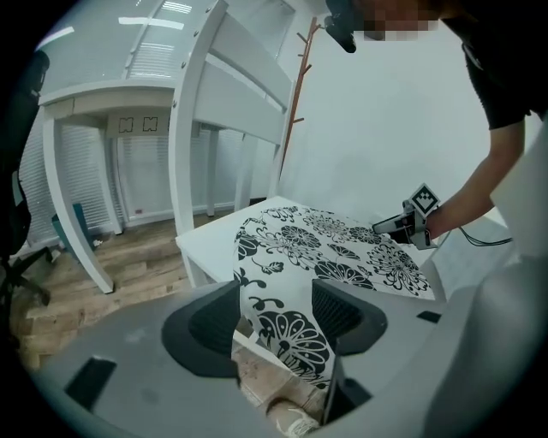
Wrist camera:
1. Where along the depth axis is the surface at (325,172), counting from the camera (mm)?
977
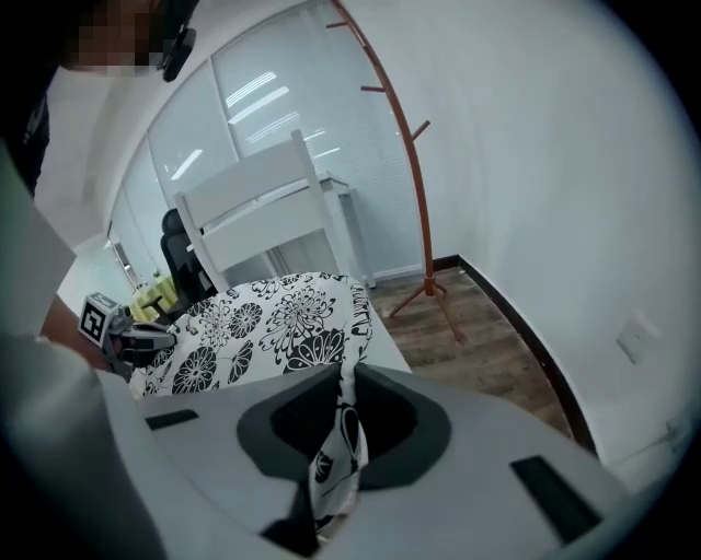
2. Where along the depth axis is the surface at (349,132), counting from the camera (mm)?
820
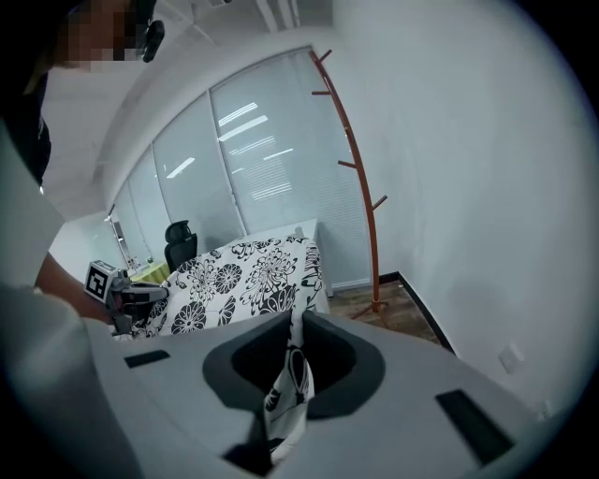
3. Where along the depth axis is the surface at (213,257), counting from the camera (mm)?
327
